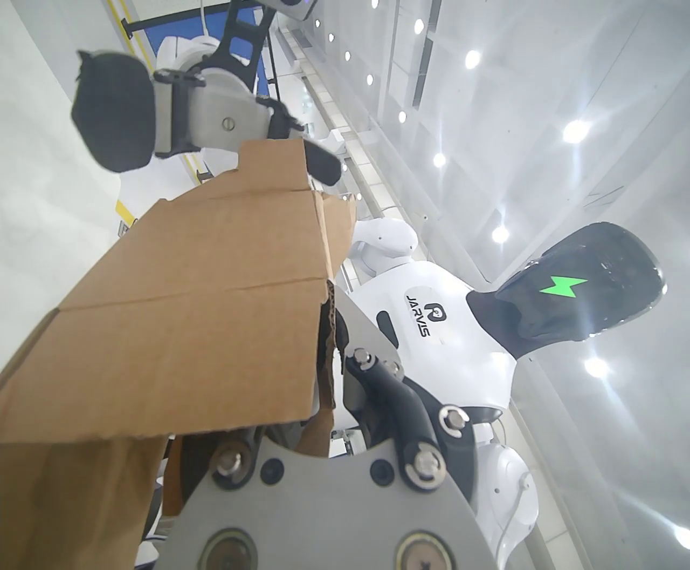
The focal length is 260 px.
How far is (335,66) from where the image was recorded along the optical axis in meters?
6.15

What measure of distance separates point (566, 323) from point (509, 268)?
14.834ft

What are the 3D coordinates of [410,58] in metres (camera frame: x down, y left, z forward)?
(-4.215, -1.470, 4.462)

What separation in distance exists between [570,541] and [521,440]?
1669 mm

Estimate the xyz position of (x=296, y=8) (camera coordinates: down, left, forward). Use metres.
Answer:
(-0.196, 0.023, 0.166)

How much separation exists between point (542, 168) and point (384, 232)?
4.31 metres

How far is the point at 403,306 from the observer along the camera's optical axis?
40.2 cm

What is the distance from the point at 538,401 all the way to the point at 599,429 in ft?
2.68

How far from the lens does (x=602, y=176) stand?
286.0 cm

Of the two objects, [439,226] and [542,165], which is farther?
[439,226]

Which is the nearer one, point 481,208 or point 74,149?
point 74,149

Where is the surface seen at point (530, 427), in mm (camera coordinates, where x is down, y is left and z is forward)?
(2244, -3279, 4013)

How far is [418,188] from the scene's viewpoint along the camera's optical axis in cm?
536.5

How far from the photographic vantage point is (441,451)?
0.219 ft

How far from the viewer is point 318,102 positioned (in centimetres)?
603.5

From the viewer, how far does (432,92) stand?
14.865ft

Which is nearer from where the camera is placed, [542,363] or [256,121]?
[256,121]

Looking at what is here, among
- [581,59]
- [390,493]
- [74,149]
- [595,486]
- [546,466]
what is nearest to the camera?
[390,493]

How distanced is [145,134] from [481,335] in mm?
455

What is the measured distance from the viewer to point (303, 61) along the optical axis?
6.11 metres

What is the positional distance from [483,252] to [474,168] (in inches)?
57.69

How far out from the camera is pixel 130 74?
0.12m

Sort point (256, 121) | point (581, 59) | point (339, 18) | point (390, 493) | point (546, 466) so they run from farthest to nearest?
point (339, 18) > point (546, 466) > point (581, 59) > point (256, 121) > point (390, 493)
